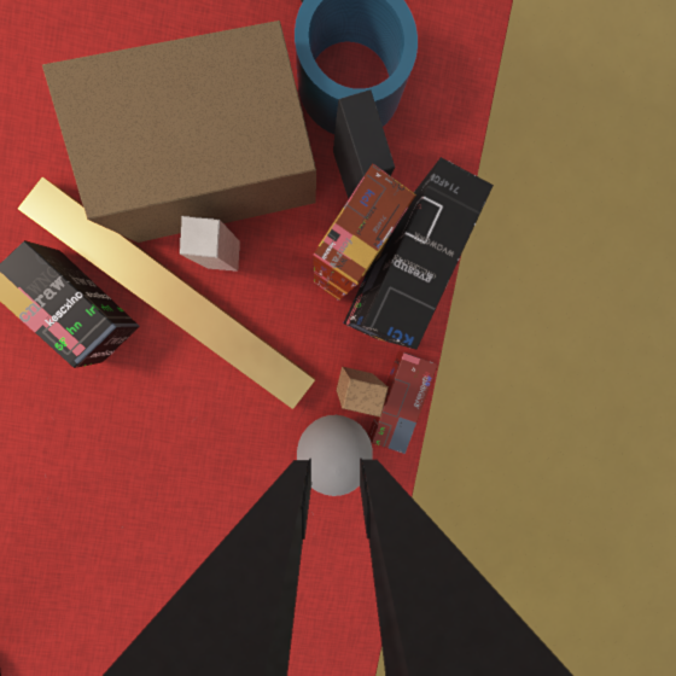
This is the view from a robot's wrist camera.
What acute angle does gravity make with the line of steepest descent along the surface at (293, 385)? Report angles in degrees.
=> 90°
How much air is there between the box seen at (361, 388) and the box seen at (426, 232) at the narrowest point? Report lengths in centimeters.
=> 3 centimeters
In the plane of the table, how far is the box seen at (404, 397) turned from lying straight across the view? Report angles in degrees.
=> 70°
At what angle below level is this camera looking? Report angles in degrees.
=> 85°
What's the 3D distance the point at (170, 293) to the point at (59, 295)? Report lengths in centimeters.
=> 8 centimeters
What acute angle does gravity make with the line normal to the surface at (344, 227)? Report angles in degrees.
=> 0°
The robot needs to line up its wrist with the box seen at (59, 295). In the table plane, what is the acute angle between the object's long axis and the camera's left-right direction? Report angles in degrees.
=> 46°
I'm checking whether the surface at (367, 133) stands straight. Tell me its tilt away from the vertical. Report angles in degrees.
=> 90°
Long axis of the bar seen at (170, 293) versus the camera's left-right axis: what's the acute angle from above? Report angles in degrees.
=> 38°
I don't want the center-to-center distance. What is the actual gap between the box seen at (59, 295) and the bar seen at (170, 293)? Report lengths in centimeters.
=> 1 centimeter
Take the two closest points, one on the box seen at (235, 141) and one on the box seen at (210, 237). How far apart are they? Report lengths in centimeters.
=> 1 centimeter
